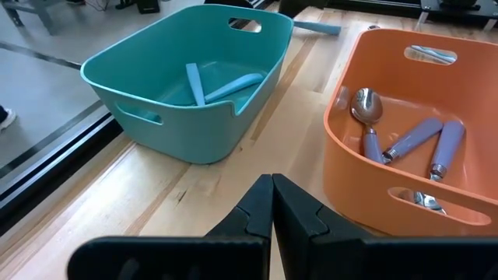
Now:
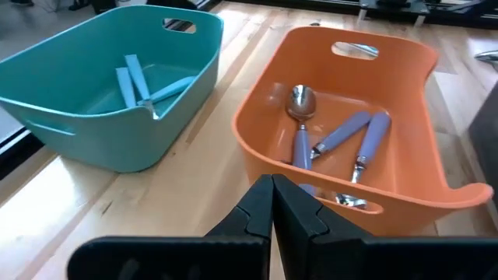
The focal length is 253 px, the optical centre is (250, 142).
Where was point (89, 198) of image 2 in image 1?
[165, 186]
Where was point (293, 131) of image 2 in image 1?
[360, 134]
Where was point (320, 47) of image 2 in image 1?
[393, 50]
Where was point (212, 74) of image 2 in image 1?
[277, 73]
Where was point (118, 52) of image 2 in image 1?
[186, 49]
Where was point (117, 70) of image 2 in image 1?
[187, 66]
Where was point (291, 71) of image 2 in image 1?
[359, 73]
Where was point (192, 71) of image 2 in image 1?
[254, 69]
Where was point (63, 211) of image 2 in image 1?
[142, 196]
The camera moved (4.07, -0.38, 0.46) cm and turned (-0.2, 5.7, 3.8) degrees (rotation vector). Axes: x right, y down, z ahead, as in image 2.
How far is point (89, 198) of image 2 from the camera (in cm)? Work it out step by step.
Match in image 1: (165, 186)
Lens distortion: small
Corrected for the turn = (165, 186) rotated by (0.2, -5.7, -3.8) degrees = (139, 193)
Parallax in x = 139 - 89 = 50 px
Pixels from centre = 139 - 250 = -111 px
Depth = (focal length * move right - pixels from centre * move ahead) / parallax = (253 * 4.07 - (-111) * 0.46) / 50 = (1029.71 - (-51.06)) / 50 = 1080.77 / 50 = 21.6 cm
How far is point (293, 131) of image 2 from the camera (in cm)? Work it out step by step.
Match in image 1: (360, 134)
Lens distortion: small
Corrected for the turn = (360, 134) rotated by (0.2, -5.7, -3.8) degrees = (330, 127)
Parallax in x = 330 - 293 = 37 px
Pixels from centre = 330 - 250 = 80 px
Depth = (focal length * move right - pixels from centre * move ahead) / parallax = (253 * 4.07 - 80 * 0.46) / 37 = (1029.71 - 36.8) / 37 = 992.91 / 37 = 26.8 cm
